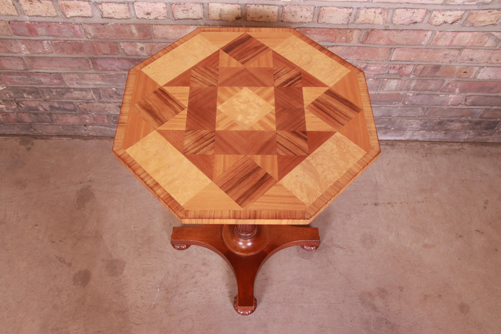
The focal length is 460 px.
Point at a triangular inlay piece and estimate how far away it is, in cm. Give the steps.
Position in the image: (211, 200)
Edge pixels: (183, 204), (241, 208)
Span in the image = sqrt((241 - 183)**2 + (208 - 204)**2) = 58 px
Actual span ~ 12.3 cm
Distance from the camera = focal length * actual span / span in the image = 460 * 12.3 / 58 = 97.6 cm
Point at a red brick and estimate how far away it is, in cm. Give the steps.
Position in the image: (45, 29)
Edge pixels: (10, 27), (79, 31)
Span in the image = sqrt((79 - 10)**2 + (31 - 27)**2) = 69 px
Actual span ~ 20.4 cm
Distance from the camera = focal length * actual span / span in the image = 460 * 20.4 / 69 = 136.0 cm
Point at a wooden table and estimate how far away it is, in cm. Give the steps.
Position in the image: (245, 139)
Edge pixels: (117, 127), (377, 152)
Span in the image = sqrt((377 - 117)**2 + (152 - 127)**2) = 261 px
Actual span ~ 61.3 cm
Distance from the camera = focal length * actual span / span in the image = 460 * 61.3 / 261 = 108.0 cm
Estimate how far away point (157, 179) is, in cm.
98.0
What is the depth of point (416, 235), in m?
1.507
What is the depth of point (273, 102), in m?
1.101
